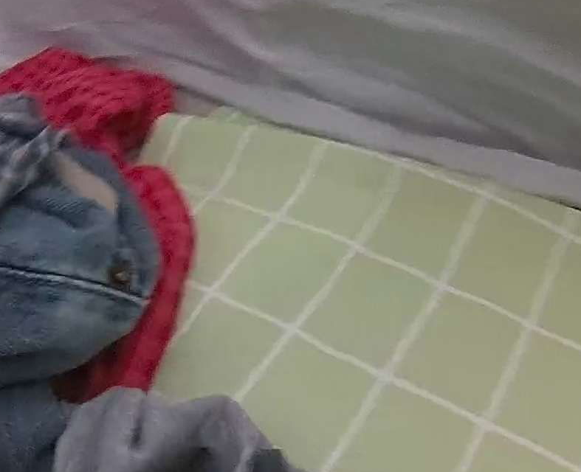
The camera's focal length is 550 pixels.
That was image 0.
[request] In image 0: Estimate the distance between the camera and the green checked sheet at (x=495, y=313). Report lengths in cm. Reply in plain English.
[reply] That's 19.8 cm.
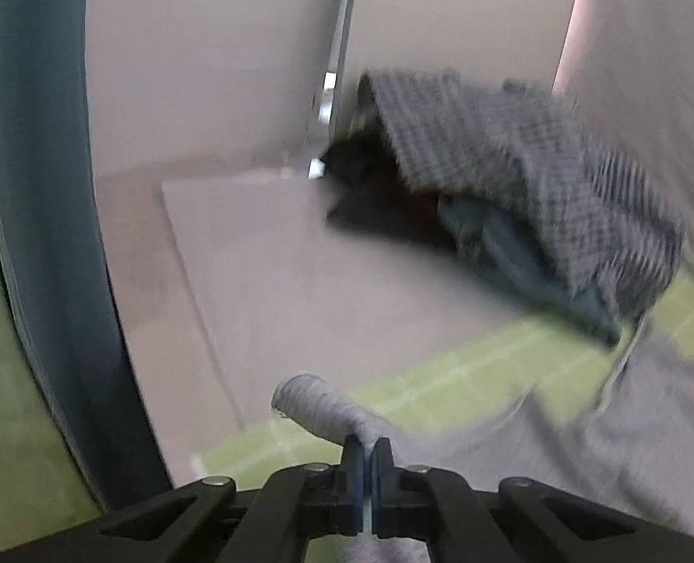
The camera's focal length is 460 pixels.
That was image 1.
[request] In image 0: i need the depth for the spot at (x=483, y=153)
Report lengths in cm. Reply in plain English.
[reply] 25.2 cm or so.
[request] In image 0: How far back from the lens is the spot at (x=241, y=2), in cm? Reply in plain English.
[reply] It's 28.3 cm away.
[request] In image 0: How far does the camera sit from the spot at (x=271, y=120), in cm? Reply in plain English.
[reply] The depth is 29.8 cm.
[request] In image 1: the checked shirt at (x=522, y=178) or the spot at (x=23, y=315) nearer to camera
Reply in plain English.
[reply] The spot at (x=23, y=315) sits closer.
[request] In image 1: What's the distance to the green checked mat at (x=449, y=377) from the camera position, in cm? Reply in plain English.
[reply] That's 30.3 cm.
